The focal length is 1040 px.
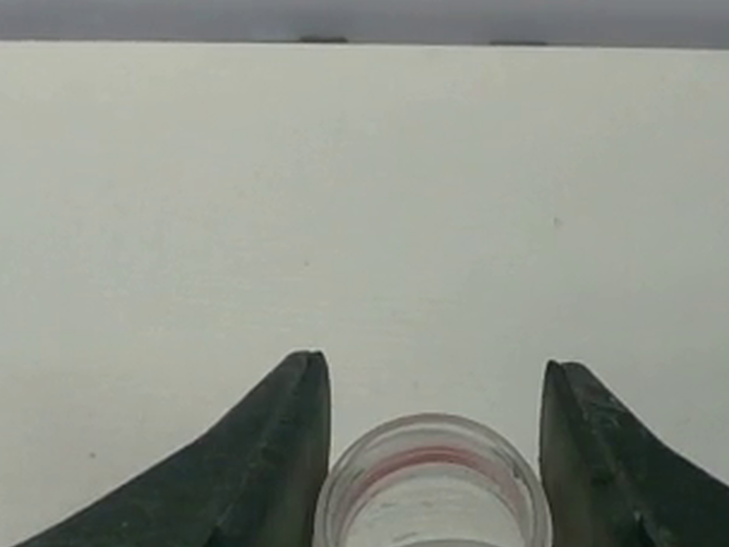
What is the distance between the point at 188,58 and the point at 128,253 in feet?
0.330

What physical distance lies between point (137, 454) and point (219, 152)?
0.435ft

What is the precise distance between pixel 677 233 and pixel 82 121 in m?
0.254

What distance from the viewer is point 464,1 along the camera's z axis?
0.447 metres

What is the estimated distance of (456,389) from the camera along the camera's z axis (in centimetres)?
37.6

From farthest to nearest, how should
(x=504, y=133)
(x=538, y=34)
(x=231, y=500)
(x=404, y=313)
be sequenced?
(x=538, y=34) → (x=504, y=133) → (x=404, y=313) → (x=231, y=500)

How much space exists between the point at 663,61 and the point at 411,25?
0.368ft

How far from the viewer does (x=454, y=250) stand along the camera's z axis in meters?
0.405

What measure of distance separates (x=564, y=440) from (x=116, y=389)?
11.55 inches

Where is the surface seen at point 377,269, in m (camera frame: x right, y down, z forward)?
(0.006, -0.001, 0.404)

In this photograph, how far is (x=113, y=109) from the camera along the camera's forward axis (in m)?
0.457

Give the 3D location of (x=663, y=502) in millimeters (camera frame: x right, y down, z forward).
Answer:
(27, 20, 91)

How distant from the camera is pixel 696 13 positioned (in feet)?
1.440

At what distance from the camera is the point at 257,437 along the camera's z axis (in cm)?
11.3

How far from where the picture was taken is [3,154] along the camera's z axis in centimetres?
45.0

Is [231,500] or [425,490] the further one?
[425,490]

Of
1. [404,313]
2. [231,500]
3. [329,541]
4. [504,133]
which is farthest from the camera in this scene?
[504,133]

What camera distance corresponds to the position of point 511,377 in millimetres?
376

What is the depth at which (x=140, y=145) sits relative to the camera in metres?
0.447

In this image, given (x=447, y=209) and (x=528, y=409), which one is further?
(x=447, y=209)

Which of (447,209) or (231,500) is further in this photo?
(447,209)

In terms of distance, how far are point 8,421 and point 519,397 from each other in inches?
7.25

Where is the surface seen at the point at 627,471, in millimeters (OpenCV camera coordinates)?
(25, 19, 99)
